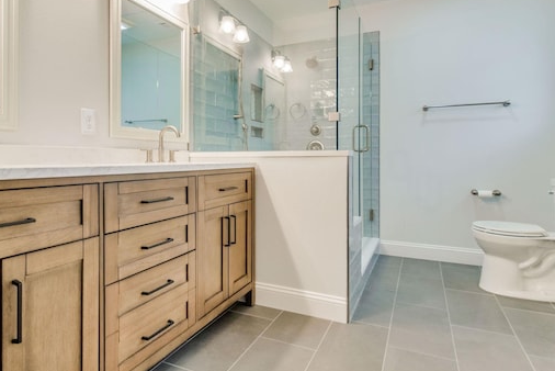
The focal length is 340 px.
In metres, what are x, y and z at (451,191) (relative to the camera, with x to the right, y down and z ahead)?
(1.53, 0.05, 3.10)

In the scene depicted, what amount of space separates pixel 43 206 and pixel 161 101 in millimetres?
1326

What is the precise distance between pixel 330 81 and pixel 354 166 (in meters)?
0.57

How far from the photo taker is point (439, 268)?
2941 mm

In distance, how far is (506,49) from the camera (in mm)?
2892

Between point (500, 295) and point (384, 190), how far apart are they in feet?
4.12

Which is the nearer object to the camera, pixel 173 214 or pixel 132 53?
pixel 173 214

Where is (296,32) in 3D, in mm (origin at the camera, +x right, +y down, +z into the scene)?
(142, -1170, 2556)

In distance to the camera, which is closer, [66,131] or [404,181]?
[66,131]

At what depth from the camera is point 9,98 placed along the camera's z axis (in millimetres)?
1243

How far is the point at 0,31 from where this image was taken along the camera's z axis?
121 cm

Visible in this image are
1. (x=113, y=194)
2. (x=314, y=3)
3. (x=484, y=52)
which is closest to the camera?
(x=113, y=194)

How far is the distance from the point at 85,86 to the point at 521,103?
3.21m

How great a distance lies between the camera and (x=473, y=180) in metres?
3.04

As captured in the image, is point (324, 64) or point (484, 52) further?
point (484, 52)

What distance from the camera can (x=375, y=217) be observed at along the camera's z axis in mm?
3295

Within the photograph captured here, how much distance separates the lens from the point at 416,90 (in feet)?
10.3

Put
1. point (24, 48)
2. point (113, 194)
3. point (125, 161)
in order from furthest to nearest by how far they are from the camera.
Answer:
1. point (125, 161)
2. point (24, 48)
3. point (113, 194)

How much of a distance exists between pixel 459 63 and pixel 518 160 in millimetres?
959

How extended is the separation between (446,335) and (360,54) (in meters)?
2.19

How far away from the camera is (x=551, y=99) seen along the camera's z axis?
9.22 ft

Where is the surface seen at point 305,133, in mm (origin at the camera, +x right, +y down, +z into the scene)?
(190, -367, 2372)

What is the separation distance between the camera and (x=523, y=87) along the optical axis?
2.87m
